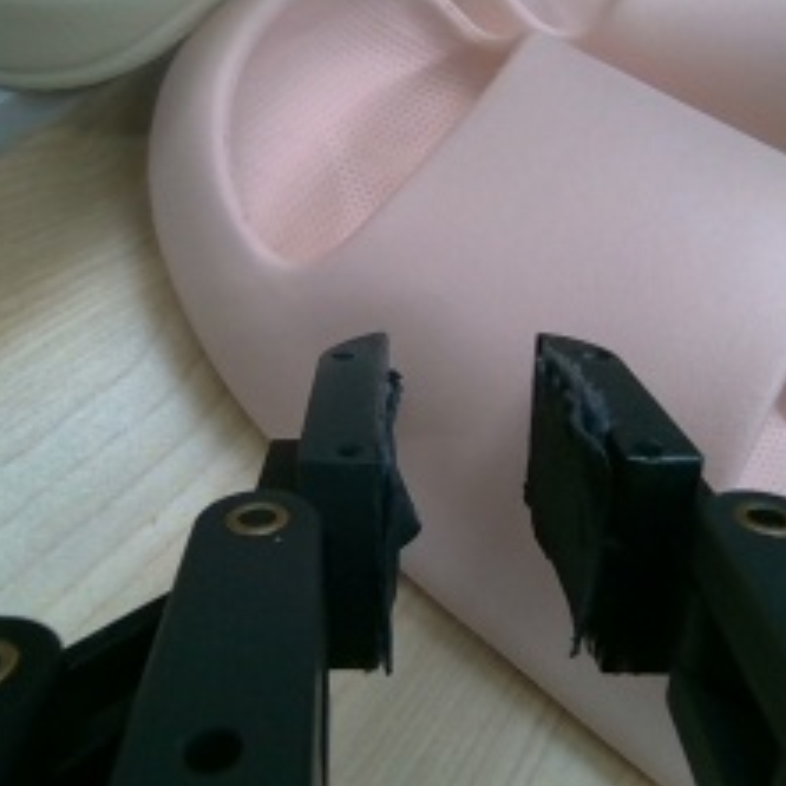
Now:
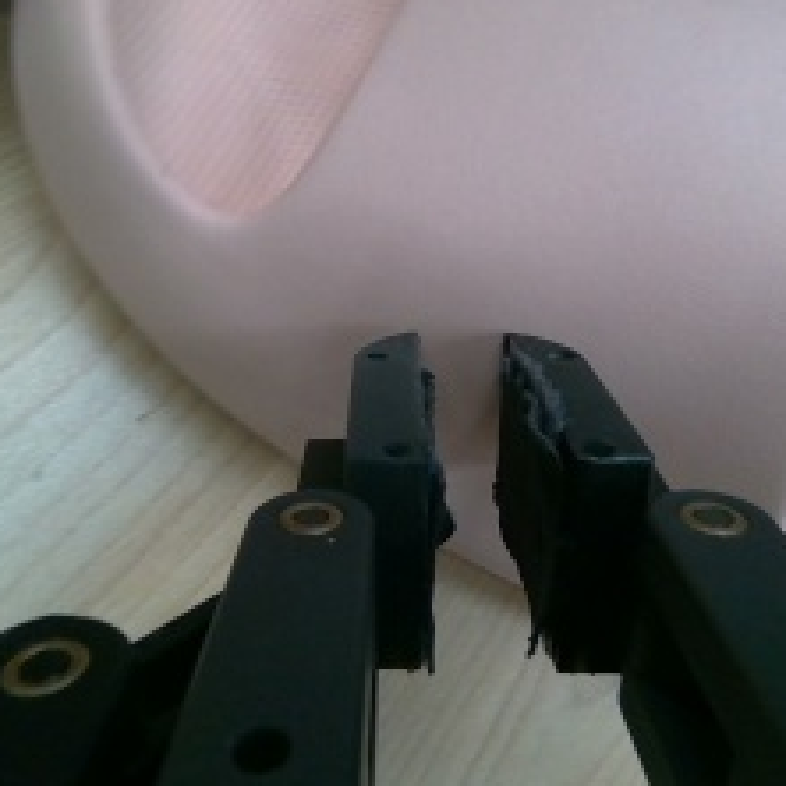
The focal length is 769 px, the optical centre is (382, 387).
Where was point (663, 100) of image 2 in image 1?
[681, 233]
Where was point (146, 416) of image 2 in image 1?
[243, 475]
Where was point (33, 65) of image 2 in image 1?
[170, 189]
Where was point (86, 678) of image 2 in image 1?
on the gripper
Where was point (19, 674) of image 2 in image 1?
on the gripper
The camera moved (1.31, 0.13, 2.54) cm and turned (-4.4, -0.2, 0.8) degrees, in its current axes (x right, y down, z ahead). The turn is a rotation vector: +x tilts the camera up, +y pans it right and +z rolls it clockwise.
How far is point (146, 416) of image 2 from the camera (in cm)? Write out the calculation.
Same point in image 1: (243, 475)
Lens distortion: small
Without the rotation = (243, 475) rotated by (4.4, 0.2, -0.8) degrees = (247, 417)
Disparity in x = 247 - 146 = 101 px
Pixels from centre = 247 - 382 = -135 px
Depth = (focal length * move right - pixels from centre * move ahead) / disparity = (769 * 1.31 - (-135) * 2.54) / 101 = (1007.39 - (-342.9)) / 101 = 1350.29 / 101 = 13.4 cm
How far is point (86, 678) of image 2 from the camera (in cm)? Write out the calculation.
Same point in image 1: it moves with the camera, so can't triangulate
Depth: about 5.7 cm
